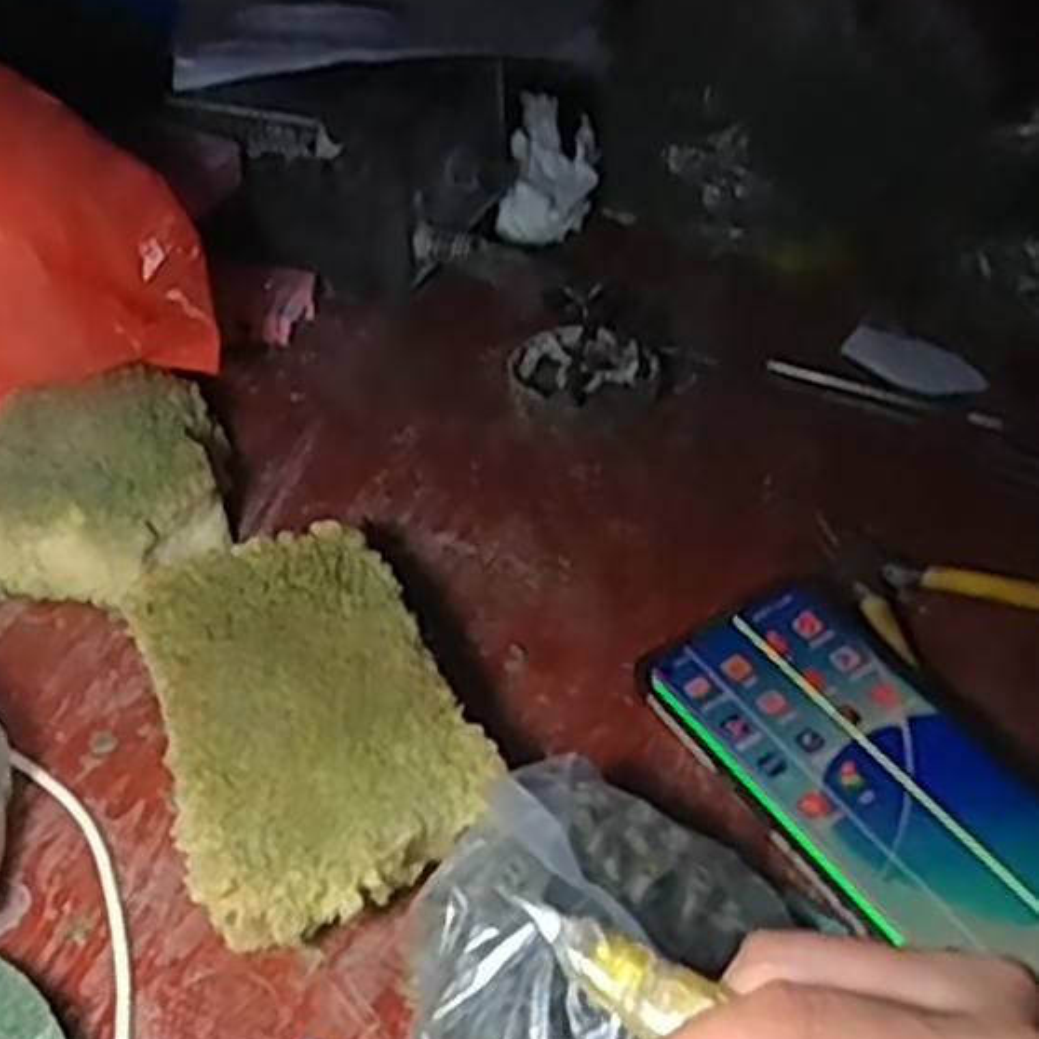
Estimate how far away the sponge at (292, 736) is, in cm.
41.4
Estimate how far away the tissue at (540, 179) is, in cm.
68.5
